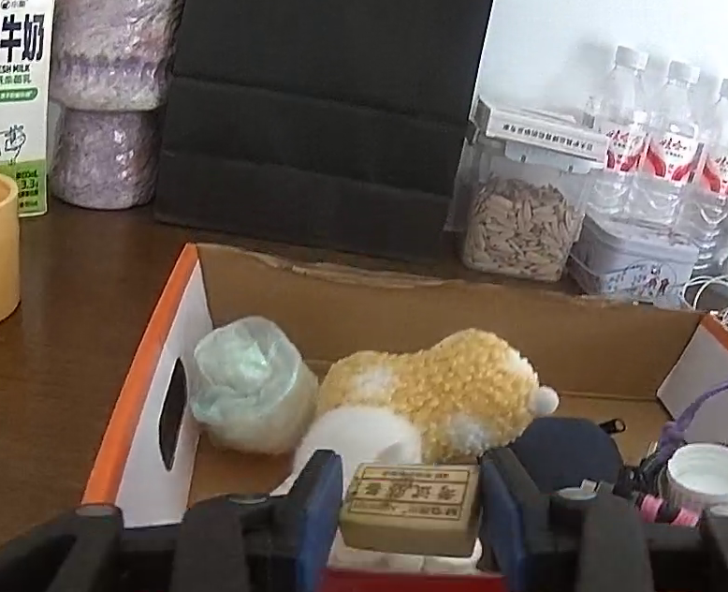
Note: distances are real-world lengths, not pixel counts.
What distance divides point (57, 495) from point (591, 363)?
0.321m

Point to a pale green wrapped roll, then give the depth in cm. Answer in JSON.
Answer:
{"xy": [252, 381], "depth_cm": 30.5}

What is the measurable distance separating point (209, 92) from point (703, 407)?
1.474 ft

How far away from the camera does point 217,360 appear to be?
12.18 inches

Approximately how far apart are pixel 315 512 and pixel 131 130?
54.7cm

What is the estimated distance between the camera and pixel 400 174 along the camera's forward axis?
23.01 inches

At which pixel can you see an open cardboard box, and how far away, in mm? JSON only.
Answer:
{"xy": [138, 399], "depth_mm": 242}

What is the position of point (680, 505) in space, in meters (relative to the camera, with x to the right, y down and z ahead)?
(0.134, 0.090, 0.267)

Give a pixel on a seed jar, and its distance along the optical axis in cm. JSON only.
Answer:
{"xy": [522, 220], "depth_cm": 59.6}

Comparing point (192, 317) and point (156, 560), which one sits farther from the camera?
point (192, 317)

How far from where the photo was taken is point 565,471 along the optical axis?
11.74 inches

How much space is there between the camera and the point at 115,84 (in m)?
0.544

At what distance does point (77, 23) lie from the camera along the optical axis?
20.41 inches

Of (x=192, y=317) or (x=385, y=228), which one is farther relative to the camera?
(x=385, y=228)

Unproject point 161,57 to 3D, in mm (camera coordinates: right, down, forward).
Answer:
(-176, -202, 558)

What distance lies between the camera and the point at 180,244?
22.08 inches

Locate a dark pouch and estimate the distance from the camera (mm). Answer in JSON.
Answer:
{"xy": [567, 447], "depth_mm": 314}

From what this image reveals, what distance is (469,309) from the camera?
0.405 metres

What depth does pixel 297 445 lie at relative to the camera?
315mm

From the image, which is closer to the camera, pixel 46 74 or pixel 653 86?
pixel 46 74

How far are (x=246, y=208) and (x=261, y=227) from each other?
0.069 ft

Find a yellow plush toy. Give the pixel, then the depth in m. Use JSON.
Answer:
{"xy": [427, 389], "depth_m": 0.299}
